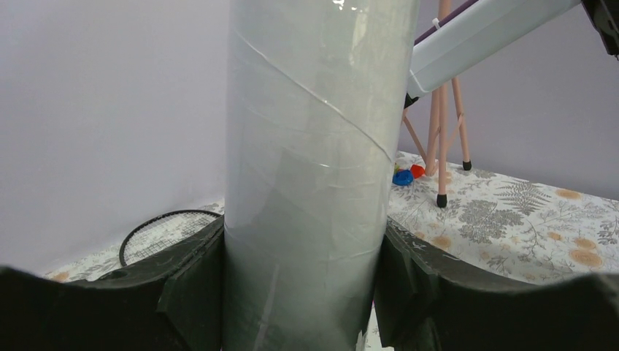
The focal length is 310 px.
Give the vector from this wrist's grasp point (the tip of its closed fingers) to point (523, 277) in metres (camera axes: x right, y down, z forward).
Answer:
(0.308, 0.123, 0.297)

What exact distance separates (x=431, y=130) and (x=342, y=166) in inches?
25.07

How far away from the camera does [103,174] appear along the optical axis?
1.897 feet

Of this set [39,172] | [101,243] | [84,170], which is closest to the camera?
[39,172]

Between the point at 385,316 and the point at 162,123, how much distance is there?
0.629 meters

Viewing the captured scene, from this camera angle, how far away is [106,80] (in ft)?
1.776

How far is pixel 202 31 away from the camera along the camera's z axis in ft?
2.063

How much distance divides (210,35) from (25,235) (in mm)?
491

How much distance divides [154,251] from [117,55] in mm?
352

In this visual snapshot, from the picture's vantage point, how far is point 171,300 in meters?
0.068

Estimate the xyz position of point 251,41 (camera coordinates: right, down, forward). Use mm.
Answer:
(-16, -36, 82)

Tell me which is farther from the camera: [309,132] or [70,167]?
[70,167]

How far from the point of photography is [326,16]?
0.077m

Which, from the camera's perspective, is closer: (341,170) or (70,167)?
(341,170)

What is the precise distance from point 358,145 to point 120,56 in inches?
24.07

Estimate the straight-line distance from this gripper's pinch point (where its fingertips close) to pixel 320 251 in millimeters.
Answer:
58

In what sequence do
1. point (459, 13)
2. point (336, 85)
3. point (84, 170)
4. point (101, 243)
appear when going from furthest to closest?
point (101, 243)
point (84, 170)
point (459, 13)
point (336, 85)

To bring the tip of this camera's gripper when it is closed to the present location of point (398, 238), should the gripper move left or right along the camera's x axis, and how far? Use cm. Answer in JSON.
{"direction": "right", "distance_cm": 3.1}

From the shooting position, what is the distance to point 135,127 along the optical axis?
1.950 feet

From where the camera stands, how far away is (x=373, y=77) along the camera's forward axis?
0.083m

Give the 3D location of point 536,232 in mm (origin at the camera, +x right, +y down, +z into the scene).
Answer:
(386, 92, 533)

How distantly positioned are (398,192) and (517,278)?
29.3 cm

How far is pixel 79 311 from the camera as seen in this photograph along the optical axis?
46 millimetres

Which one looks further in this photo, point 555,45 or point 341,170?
point 555,45

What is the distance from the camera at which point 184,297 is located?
75 millimetres

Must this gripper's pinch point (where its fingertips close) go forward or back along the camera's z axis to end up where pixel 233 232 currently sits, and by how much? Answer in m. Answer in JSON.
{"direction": "back", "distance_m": 0.050}

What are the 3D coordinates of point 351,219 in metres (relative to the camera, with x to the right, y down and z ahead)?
(0.012, 0.012, 0.092)
